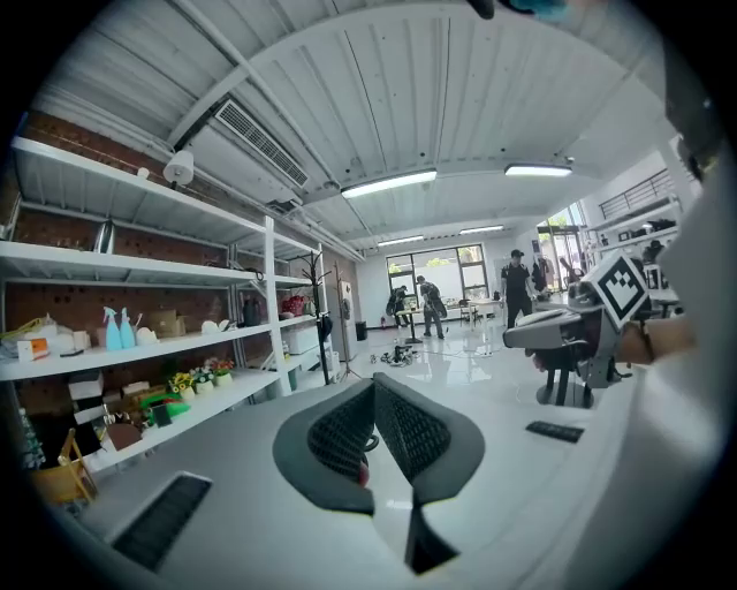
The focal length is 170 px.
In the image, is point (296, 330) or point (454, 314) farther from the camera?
point (454, 314)

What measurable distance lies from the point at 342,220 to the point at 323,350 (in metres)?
2.821

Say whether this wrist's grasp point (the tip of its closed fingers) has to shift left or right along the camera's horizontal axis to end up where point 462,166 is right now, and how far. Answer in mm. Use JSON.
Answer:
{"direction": "right", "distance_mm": 1256}

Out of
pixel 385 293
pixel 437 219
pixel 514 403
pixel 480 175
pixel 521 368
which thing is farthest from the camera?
pixel 385 293

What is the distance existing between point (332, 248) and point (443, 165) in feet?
9.899

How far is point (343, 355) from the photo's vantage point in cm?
312.3

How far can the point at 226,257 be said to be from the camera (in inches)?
58.69

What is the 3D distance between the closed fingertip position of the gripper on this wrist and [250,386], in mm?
1429

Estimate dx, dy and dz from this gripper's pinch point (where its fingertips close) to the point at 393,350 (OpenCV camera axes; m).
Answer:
(0.474, 1.165, 3.381)

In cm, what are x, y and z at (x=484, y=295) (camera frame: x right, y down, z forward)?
(383.3, 10.7, 523.6)

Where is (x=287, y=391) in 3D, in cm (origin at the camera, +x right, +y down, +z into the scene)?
(-74.1, 88.7, 135.1)

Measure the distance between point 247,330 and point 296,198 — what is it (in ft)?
6.371

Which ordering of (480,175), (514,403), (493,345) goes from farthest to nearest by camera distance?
(493,345)
(480,175)
(514,403)

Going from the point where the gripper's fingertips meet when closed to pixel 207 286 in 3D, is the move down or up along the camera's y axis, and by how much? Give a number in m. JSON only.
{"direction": "up", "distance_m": 0.109}

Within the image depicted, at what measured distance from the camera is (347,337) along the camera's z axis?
310.9cm

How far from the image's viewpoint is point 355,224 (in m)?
3.854

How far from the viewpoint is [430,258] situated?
5512 millimetres

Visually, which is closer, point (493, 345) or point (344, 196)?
point (344, 196)

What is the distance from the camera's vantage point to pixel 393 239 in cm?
475.8

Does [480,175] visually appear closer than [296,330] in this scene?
No

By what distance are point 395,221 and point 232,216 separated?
11.662ft

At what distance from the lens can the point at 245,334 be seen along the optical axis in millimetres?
1066

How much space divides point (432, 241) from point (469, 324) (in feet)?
9.379

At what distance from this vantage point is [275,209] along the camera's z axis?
7.198ft

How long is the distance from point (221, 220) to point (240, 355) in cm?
130.0

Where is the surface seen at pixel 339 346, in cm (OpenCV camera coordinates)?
(-57.4, 100.1, 311.7)

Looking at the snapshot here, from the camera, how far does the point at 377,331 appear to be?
18.569 feet
